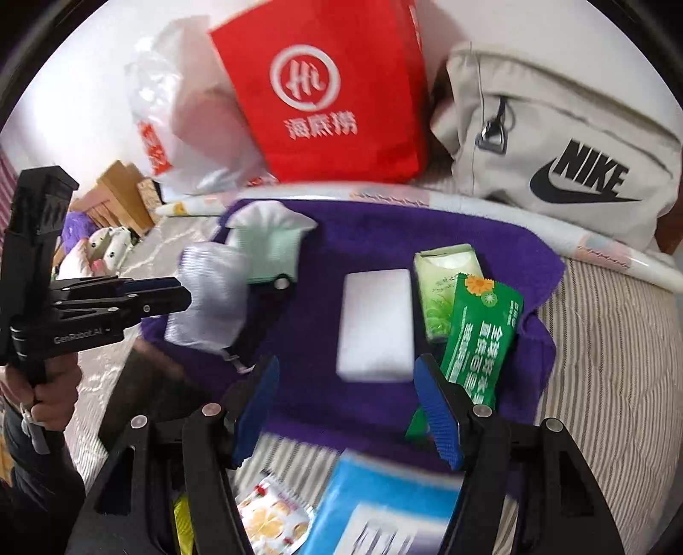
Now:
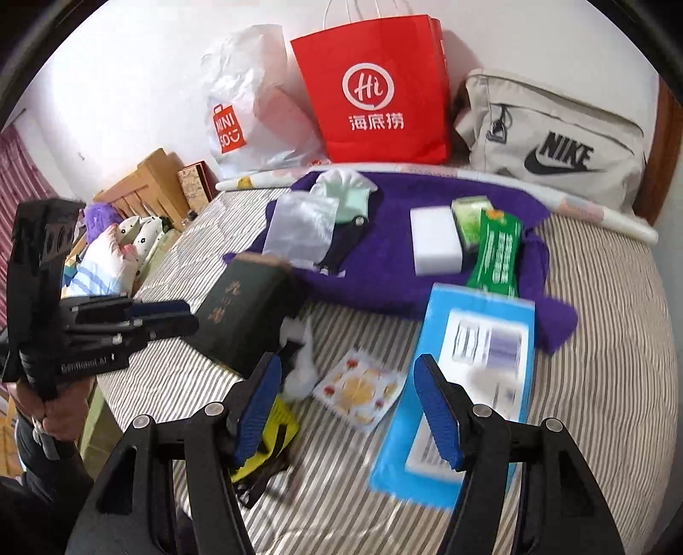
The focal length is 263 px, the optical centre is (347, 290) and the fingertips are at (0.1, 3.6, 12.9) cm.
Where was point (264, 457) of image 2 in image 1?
out of view
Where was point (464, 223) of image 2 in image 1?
[428, 299]
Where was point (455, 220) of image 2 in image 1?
[415, 291]
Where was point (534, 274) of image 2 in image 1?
[527, 390]
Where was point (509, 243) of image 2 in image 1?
[496, 341]
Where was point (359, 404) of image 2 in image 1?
[268, 536]
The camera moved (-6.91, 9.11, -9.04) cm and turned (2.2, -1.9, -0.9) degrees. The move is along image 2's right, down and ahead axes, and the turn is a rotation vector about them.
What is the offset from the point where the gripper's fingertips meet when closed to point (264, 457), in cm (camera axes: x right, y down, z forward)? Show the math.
In image 1: out of view, so can't triangulate
Estimated depth ≈ 18.0 cm
Right of the camera ≈ -6.9 cm
Down from the camera ≈ 14.0 cm
From the fingertips = (right, down, depth) - fingertips = (-6.9, 14.0, 18.0) - (0.1, 3.6, 12.9) = (-7.0, 10.4, 5.1) cm
If I closed now, would that point be between the fingertips? no
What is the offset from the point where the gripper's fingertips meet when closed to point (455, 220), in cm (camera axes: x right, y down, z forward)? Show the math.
In image 1: (415, 291)
Lens distortion: too large to triangulate
Estimated depth ≈ 29.3 cm
Right of the camera ≈ 13.2 cm
Down from the camera ≈ -8.5 cm
From the fingertips = (right, down, depth) - fingertips = (13.2, -8.5, 29.3) - (0.1, 3.6, 12.9) = (13.1, -12.1, 16.4) cm
If I closed now, would that point be between the fingertips? no
